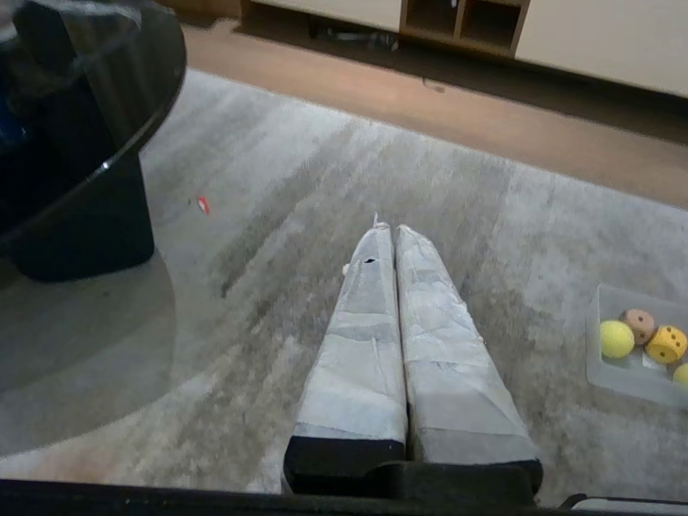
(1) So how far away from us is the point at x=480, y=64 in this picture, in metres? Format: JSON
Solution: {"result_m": 1.579}
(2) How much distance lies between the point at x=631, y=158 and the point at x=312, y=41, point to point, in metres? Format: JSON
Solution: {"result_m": 1.116}
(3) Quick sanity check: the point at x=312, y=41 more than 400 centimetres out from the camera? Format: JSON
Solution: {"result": false}
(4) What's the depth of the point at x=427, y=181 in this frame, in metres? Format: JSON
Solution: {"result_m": 1.141}
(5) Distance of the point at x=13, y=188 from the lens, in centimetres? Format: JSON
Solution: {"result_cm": 45.0}
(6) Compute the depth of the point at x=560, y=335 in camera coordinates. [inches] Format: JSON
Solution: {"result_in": 33.4}
